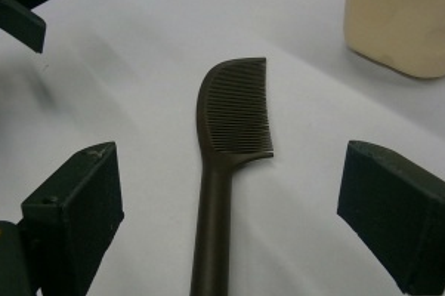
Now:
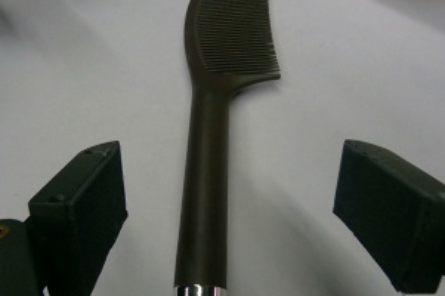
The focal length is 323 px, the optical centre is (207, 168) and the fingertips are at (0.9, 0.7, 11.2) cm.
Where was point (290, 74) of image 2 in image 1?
[282, 152]
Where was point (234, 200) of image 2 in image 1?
[235, 260]
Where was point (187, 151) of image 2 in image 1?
[197, 219]
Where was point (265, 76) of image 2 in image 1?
[261, 154]
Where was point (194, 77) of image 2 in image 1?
[203, 154]
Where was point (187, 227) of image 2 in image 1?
[196, 284]
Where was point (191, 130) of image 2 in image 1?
[201, 201]
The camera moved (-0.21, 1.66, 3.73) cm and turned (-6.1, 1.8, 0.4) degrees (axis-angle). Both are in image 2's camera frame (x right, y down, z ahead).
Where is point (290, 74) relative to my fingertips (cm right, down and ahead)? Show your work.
Same point in image 1: (282, 152)
Lens distortion: small
With the camera's turn undone = (282, 152) rotated by (6.1, -1.8, -0.4) degrees = (272, 117)
Disparity in y = 117 - 74 = 43 px
Pixels from centre = 117 - 168 = -51 px
Depth = (focal length * move down - pixels from centre * move ahead) / disparity = (323 * 1.66 - (-51) * 3.73) / 43 = (536.18 - (-190.23)) / 43 = 726.41 / 43 = 16.9 cm
Right of the camera = (x - centre x) * depth / focal length = (290 - 207) * 16.9 / 323 = 4.3 cm
Down from the camera = (y - centre y) * depth / focal length = (74 - 168) * 16.9 / 323 = -4.9 cm
Offset = (right, down, depth) - fingertips = (4.3, -4.9, 16.9) - (0.9, 0.7, 11.2) = (3.4, -5.6, 5.7) cm
Would the fingertips close on that exact spot? no
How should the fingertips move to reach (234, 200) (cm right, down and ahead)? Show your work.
Same point in image 1: (235, 260)
Lens distortion: small
With the camera's turn undone = (235, 260) rotated by (6.1, -1.8, -0.4) degrees = (225, 223)
Disparity in y = 223 - 200 = 23 px
Pixels from centre = 223 - 168 = 55 px
Depth = (focal length * move down - pixels from centre * move ahead) / disparity = (323 * 1.66 - 55 * 3.73) / 23 = (536.18 - 205.15) / 23 = 331.03 / 23 = 14.4 cm
Right of the camera = (x - centre x) * depth / focal length = (234 - 207) * 14.4 / 323 = 1.2 cm
Down from the camera = (y - centre y) * depth / focal length = (200 - 168) * 14.4 / 323 = 1.4 cm
Offset = (right, down, depth) - fingertips = (1.2, 1.4, 14.4) - (0.9, 0.7, 11.2) = (0.3, 0.7, 3.2) cm
Would the fingertips close on that exact spot? no
